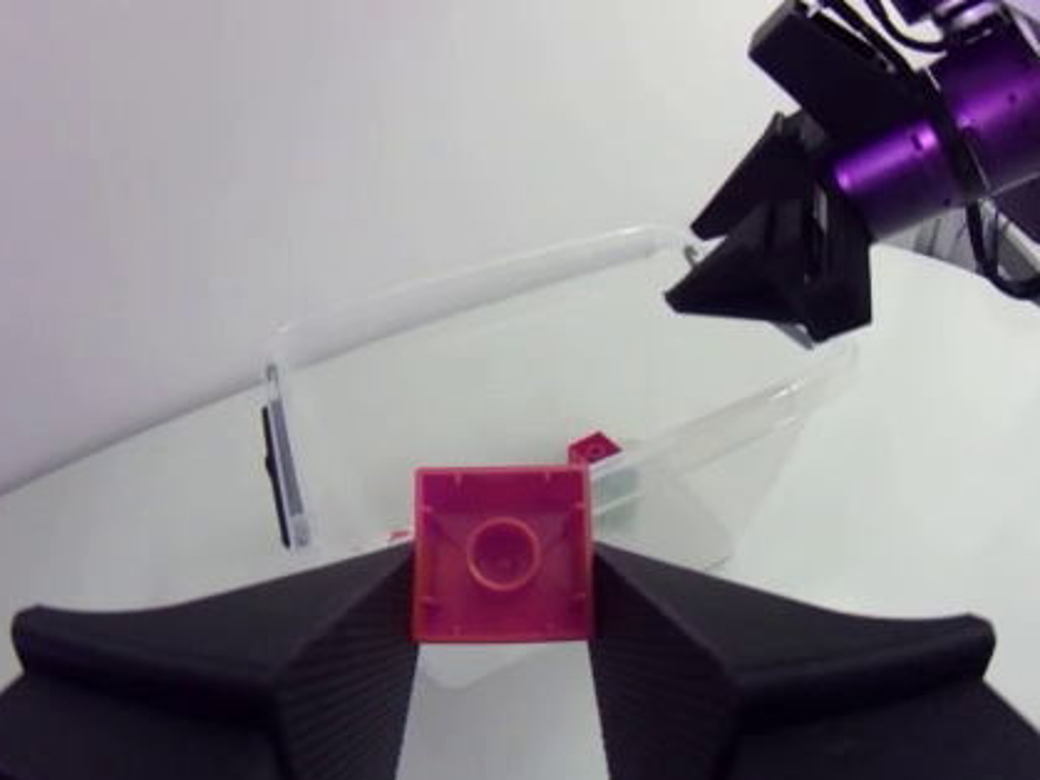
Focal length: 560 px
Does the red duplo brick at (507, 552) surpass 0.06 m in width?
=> no
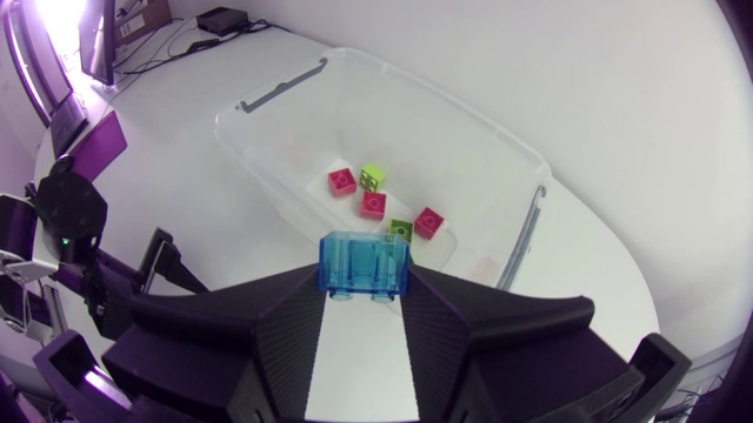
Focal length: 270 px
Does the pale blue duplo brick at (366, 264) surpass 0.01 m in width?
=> yes
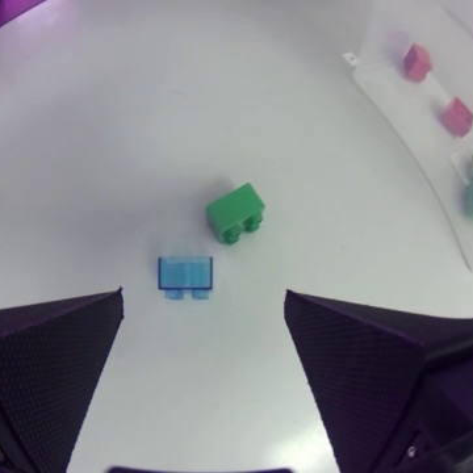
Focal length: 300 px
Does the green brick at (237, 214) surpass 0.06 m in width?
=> no
